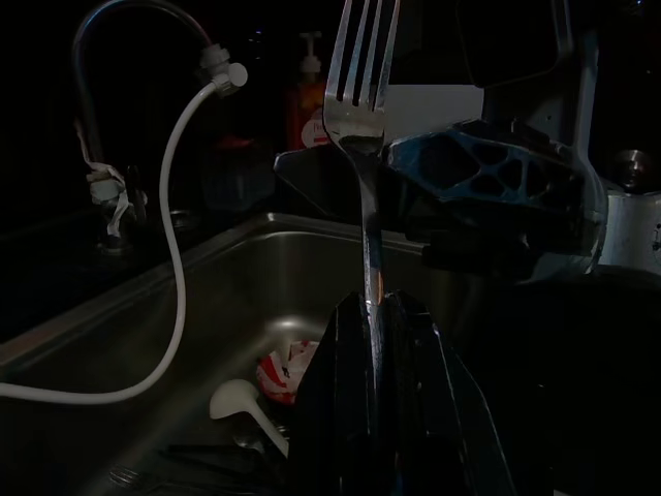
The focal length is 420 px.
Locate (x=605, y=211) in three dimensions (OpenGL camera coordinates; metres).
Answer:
(0.113, 0.014, -0.173)

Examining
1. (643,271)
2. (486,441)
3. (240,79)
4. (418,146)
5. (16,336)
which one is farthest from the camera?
(240,79)

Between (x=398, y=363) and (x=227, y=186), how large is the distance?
2.137 ft

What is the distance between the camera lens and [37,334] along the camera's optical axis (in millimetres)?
420

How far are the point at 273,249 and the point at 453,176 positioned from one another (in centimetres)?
58.7

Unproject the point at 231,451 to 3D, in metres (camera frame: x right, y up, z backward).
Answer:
(-0.128, -0.258, -0.524)

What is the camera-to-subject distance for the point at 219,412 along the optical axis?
21.33 inches

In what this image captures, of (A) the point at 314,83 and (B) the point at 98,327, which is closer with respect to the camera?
(B) the point at 98,327

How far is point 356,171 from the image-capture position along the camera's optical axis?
0.387 feet

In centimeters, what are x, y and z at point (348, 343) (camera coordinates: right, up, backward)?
(0.3, -1.9, -8.3)

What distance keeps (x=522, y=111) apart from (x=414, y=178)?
9.4 cm

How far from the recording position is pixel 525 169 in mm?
126

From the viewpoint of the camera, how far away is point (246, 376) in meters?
0.619

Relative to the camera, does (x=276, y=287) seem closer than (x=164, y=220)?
No

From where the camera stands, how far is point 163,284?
537 millimetres

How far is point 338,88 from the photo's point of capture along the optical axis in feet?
0.419

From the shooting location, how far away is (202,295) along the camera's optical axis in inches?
23.24

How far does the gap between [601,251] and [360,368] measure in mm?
186

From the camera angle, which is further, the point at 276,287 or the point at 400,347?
the point at 276,287

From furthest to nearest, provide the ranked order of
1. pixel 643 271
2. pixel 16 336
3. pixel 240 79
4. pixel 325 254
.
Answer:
1. pixel 325 254
2. pixel 240 79
3. pixel 16 336
4. pixel 643 271

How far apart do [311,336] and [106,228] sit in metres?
0.351

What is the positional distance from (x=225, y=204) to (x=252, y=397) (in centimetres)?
31.6

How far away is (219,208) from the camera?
698 mm
